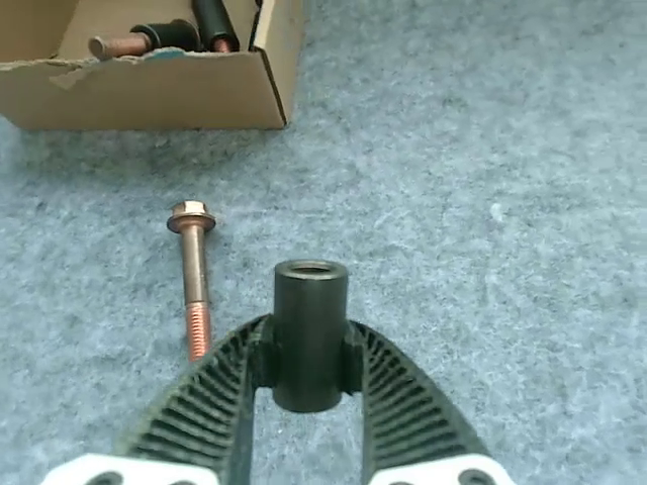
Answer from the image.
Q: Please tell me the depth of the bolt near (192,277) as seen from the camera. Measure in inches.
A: Estimated at 7.5 in.
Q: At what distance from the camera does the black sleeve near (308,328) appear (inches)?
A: Roughly 4.2 in from the viewpoint.
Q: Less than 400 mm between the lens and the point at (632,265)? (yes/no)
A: Yes
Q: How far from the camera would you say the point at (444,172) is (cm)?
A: I'd estimate 20.6 cm.
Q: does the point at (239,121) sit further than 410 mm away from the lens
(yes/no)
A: No
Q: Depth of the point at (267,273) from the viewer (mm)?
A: It's 196 mm away.
